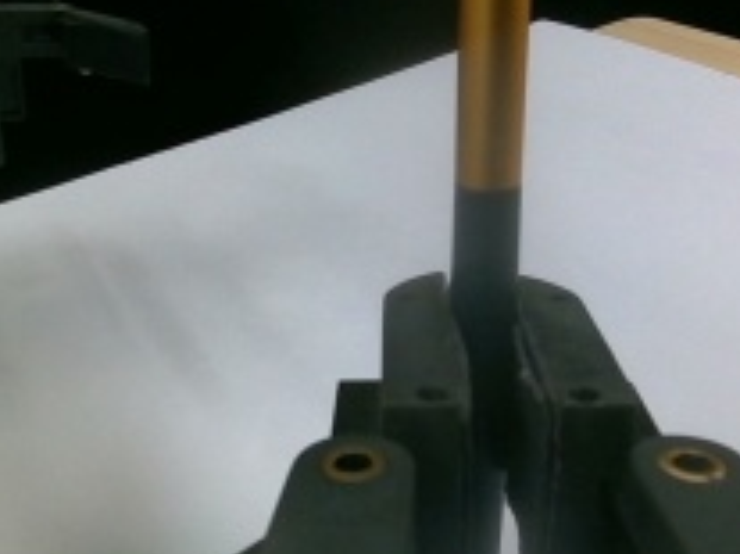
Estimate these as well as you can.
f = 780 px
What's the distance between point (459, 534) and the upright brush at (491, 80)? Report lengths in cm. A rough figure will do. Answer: About 5 centimeters
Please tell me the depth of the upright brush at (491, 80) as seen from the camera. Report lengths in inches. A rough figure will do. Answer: About 3 inches
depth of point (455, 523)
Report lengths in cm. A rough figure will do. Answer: About 8 centimeters
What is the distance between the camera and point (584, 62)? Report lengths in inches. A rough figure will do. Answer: About 22 inches
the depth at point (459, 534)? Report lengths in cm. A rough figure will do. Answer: About 8 centimeters
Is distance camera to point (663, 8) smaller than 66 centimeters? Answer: No
